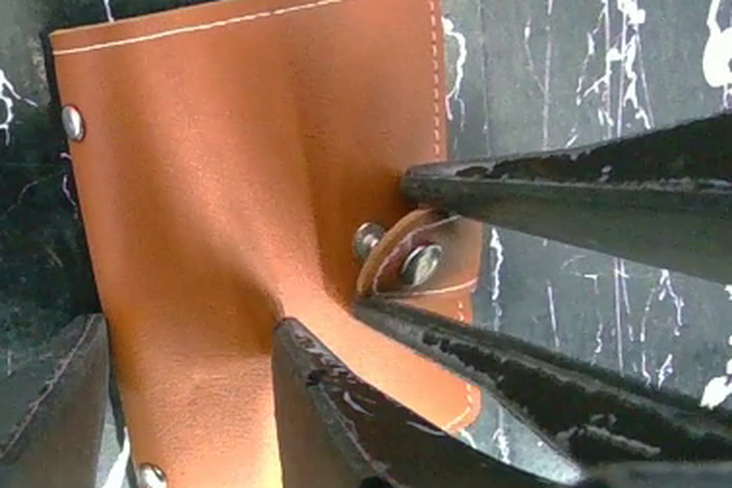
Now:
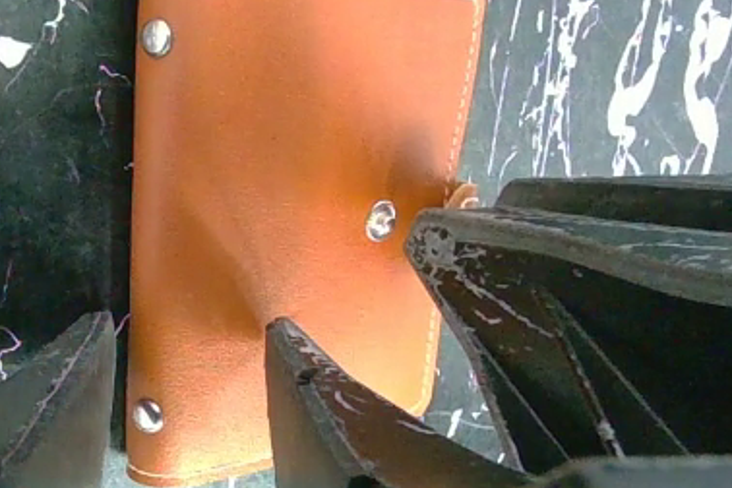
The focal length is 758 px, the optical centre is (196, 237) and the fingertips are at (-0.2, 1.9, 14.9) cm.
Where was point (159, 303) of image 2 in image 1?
[150, 368]
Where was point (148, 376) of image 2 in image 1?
[151, 438]
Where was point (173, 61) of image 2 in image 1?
[96, 141]
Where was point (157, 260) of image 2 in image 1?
[144, 336]
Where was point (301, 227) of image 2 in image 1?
[279, 274]
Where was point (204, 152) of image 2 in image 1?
[157, 220]
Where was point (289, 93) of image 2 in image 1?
[231, 143]
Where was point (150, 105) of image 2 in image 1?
[88, 188]
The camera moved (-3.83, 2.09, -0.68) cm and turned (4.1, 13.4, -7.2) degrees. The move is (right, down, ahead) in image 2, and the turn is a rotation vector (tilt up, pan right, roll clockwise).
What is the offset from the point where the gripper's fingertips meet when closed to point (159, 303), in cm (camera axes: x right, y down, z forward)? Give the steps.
Same point in image 1: (150, 368)
Lens distortion: small
Without the rotation = (150, 368) rotated by (-4.1, -13.4, 7.2) degrees = (-57, 413)
Shift in x = -57 - 159 = -216 px
Pixels from centre = -57 - 196 = -253 px
Depth = (focal length * move right - pixels from centre * move ahead) / shift = (758 * (-3.83) - (-253) * (-0.68)) / (-216) = (-2903.14 - 172.04) / (-216) = -3075.18 / (-216) = 14.2 cm
Right of the camera = (x - centre x) * depth / focal length = (159 - 196) * 14.2 / 758 = -0.7 cm
Down from the camera = (y - centre y) * depth / focal length = (303 - 237) * 14.2 / 758 = 1.2 cm
Offset = (right, down, depth) - fingertips = (-0.7, 1.2, 14.2) - (-0.2, 1.9, 14.9) = (-0.5, -0.7, -0.7) cm
Between the fingers? yes
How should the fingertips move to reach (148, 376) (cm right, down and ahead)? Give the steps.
Same point in image 1: (151, 438)
Lens distortion: small
Without the rotation = (151, 438) rotated by (-4.1, -13.4, 7.2) degrees = (-66, 489)
Shift in x = -66 - 148 = -214 px
Pixels from centre = -66 - 196 = -262 px
Depth = (focal length * move right - pixels from centre * move ahead) / shift = (758 * (-3.83) - (-262) * (-0.68)) / (-214) = (-2903.14 - 178.16) / (-214) = -3081.3 / (-214) = 14.4 cm
Right of the camera = (x - centre x) * depth / focal length = (148 - 196) * 14.4 / 758 = -0.9 cm
Down from the camera = (y - centre y) * depth / focal length = (376 - 237) * 14.4 / 758 = 2.6 cm
Offset = (right, down, depth) - fingertips = (-0.9, 2.6, 14.4) - (-0.2, 1.9, 14.9) = (-0.7, 0.7, -0.5) cm
Between the fingers? yes
